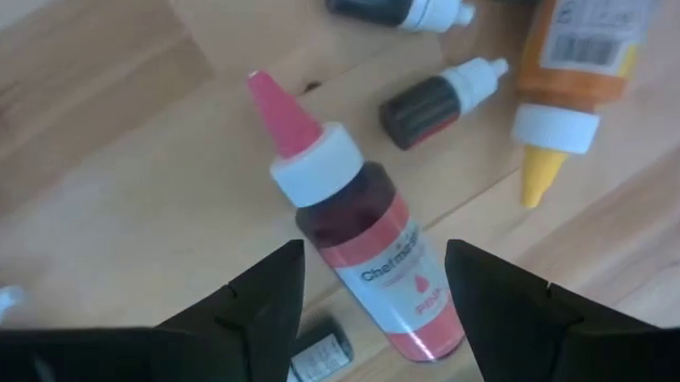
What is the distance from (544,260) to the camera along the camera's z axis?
0.591 ft

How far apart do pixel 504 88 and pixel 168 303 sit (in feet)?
0.515

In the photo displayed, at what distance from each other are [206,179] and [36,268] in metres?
0.063

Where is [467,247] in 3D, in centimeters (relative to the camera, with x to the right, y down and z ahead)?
(3.6, 1.6, 9.7)

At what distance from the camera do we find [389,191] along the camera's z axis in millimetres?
113

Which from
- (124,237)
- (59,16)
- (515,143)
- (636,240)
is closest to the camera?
(59,16)

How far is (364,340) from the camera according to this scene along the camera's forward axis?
0.164 meters

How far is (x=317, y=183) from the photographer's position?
0.340ft

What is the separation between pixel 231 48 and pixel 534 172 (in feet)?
0.385

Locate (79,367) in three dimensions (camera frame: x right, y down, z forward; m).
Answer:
(-0.027, 0.018, 0.036)

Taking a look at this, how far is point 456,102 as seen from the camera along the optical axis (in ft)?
0.398

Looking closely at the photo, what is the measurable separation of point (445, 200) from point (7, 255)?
0.520ft

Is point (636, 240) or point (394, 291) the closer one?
point (394, 291)

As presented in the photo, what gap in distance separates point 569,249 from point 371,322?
0.369ft

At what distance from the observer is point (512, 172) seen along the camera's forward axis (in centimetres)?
15.7

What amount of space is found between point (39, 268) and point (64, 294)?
12 mm

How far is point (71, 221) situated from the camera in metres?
0.115

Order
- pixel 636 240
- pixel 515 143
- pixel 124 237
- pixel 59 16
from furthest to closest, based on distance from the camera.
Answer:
1. pixel 636 240
2. pixel 515 143
3. pixel 124 237
4. pixel 59 16

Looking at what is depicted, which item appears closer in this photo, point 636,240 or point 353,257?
point 353,257

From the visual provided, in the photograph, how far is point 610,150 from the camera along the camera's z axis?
0.169m

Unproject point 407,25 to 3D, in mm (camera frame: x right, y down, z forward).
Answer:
(22, -53, 112)

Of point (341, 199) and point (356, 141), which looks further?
point (356, 141)

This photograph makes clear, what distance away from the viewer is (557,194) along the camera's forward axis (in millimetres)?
169
